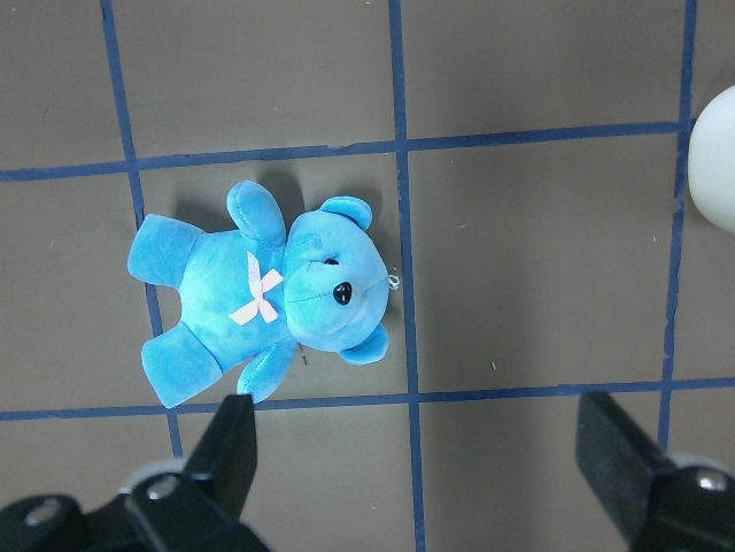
Q: Which is nearer in depth, the spot at pixel (136, 273) or the spot at pixel (683, 483)?
A: the spot at pixel (683, 483)
Q: Of the trash can @ (718, 161) and the spot at pixel (531, 271), which has the smaller depth?
A: the trash can @ (718, 161)
Q: Need depth of the spot at pixel (579, 125) from the camera. Roughly is fine. Spell it out.
A: forty-five centimetres
